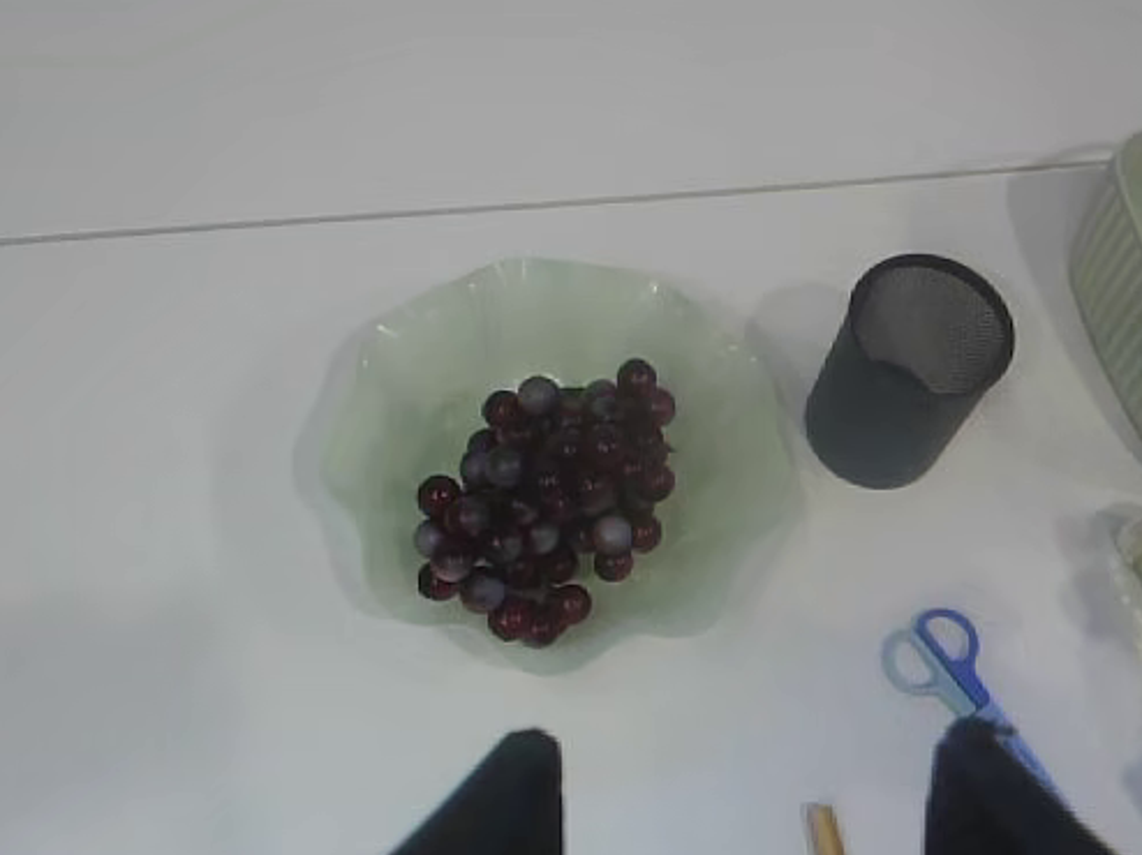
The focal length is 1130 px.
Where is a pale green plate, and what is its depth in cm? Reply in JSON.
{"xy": [565, 320], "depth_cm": 60.0}
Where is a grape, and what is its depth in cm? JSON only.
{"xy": [440, 488], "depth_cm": 49.1}
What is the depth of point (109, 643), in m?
0.526
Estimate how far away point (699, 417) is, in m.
0.596
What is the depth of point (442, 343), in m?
0.576
